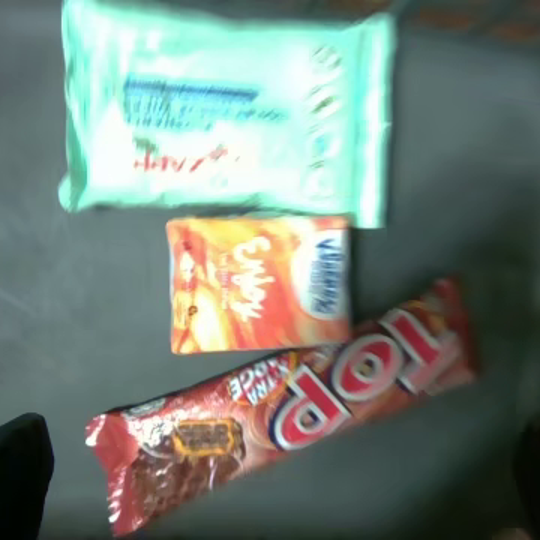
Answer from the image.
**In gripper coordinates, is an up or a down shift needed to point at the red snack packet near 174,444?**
In the gripper's own frame, pointing straight at the red snack packet near 174,444 requires the gripper to move down.

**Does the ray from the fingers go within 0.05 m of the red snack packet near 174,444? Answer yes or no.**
no

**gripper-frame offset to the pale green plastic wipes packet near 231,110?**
The TCP reaches the pale green plastic wipes packet near 231,110 after a tool-frame translation of 0.018 m left, 0.045 m up and 0.126 m forward.

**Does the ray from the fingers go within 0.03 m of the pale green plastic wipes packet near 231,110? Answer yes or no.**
no

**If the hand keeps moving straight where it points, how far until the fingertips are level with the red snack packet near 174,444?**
The axial distance from the jaws to the red snack packet near 174,444 is 0.082 m.

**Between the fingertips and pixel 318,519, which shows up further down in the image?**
In the image, pixel 318,519 appears further down.

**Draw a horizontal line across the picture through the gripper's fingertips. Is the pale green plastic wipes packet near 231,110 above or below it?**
The pale green plastic wipes packet near 231,110 appears above the gripper's fingertips in the picture.

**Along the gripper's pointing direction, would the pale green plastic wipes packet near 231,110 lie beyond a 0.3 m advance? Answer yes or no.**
no

